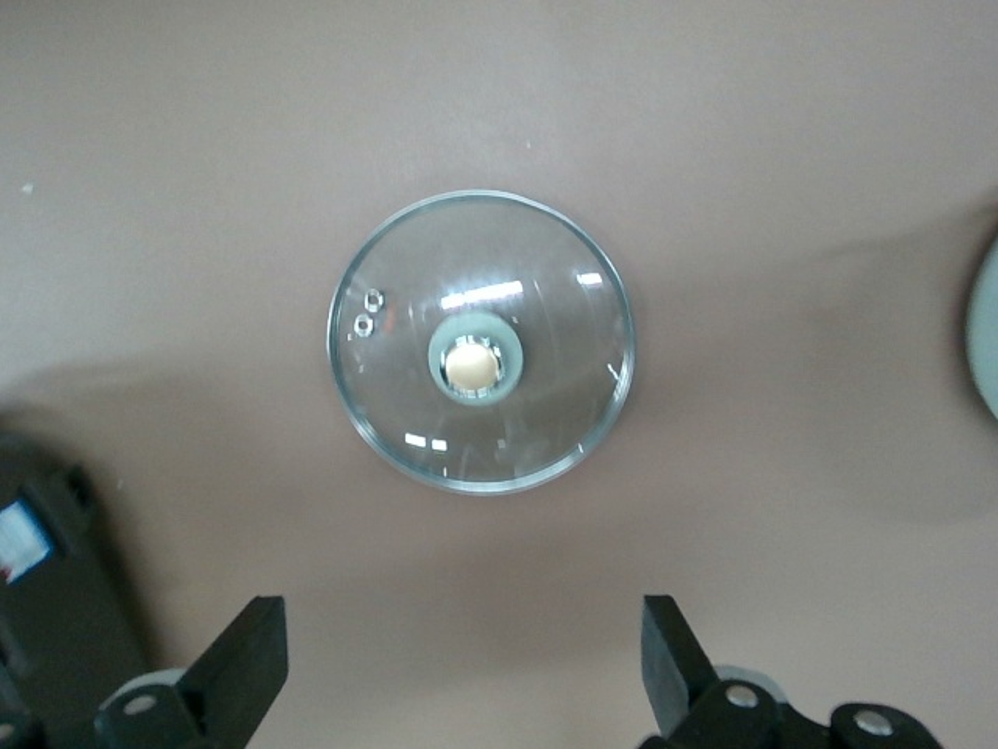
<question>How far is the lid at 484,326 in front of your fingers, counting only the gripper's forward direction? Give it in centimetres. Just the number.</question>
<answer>28.1</answer>
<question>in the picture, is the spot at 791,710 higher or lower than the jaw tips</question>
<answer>lower</answer>
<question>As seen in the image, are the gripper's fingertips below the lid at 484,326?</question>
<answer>yes</answer>
